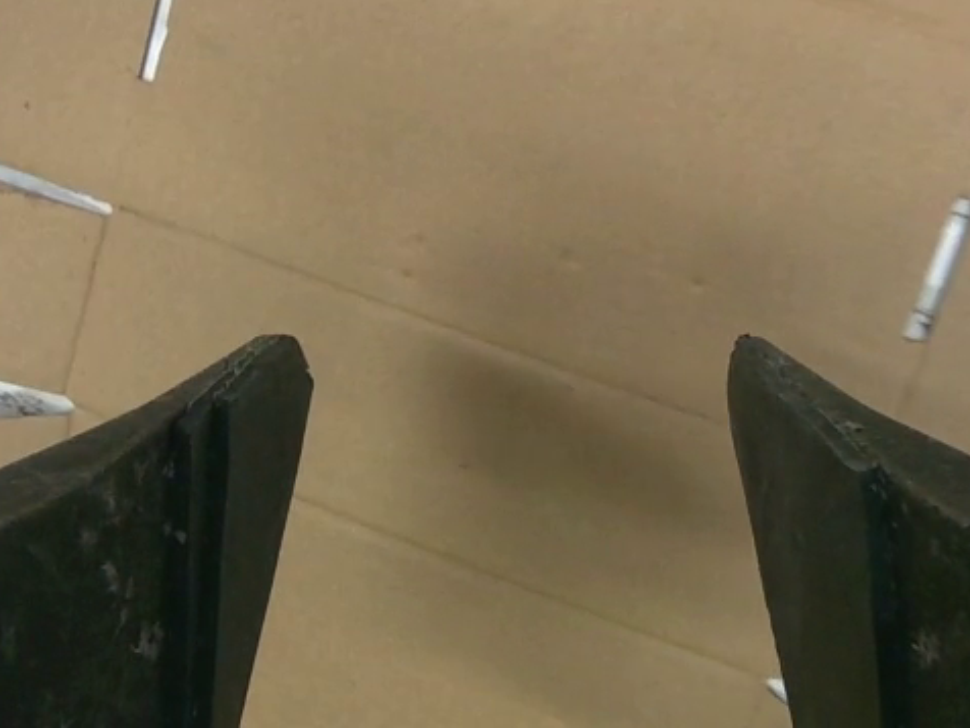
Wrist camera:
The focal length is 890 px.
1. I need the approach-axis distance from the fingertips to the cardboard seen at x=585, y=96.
60 millimetres
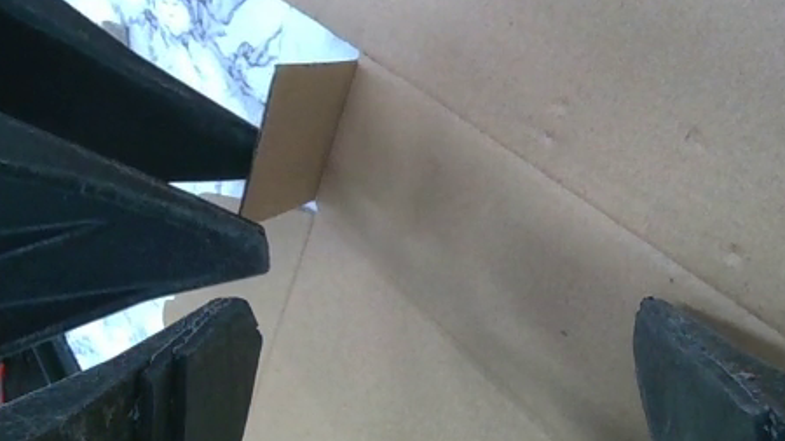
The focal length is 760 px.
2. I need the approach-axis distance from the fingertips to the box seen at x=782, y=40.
29 millimetres
